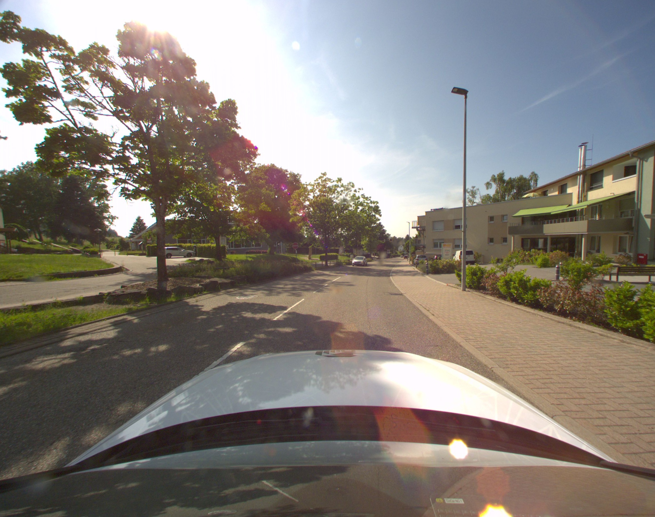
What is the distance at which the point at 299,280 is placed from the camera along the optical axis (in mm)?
15520

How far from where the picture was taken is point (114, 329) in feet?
17.4

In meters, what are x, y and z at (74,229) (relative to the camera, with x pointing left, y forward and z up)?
(76.07, 72.39, 8.07)

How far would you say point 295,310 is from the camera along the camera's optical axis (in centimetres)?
710

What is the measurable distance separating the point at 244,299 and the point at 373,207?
42251 millimetres

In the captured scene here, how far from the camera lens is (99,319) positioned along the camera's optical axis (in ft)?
18.9

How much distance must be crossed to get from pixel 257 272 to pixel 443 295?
9753 mm

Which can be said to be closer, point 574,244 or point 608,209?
point 608,209

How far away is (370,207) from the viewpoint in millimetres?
46097

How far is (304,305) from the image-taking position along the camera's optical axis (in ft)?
25.5

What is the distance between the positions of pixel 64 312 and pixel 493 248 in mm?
39281

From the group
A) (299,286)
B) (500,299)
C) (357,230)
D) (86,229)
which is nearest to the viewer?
(500,299)

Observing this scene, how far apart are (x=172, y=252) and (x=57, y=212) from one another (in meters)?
68.1

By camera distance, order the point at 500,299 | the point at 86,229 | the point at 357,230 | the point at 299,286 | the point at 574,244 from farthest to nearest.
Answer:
1. the point at 86,229
2. the point at 357,230
3. the point at 574,244
4. the point at 299,286
5. the point at 500,299

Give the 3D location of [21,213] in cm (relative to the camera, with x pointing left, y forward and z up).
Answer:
(8734, 6892, 1200)

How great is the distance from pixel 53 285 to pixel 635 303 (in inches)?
823

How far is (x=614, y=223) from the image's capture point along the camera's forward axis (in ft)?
62.7

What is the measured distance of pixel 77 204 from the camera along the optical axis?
72.5 m

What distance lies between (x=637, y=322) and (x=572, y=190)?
31.7 m

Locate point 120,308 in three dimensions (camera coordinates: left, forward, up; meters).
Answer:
(5.71, 6.63, -1.38)

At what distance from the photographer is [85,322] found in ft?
18.2

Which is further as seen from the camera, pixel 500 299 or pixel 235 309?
pixel 500 299

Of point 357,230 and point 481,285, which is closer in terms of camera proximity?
point 481,285
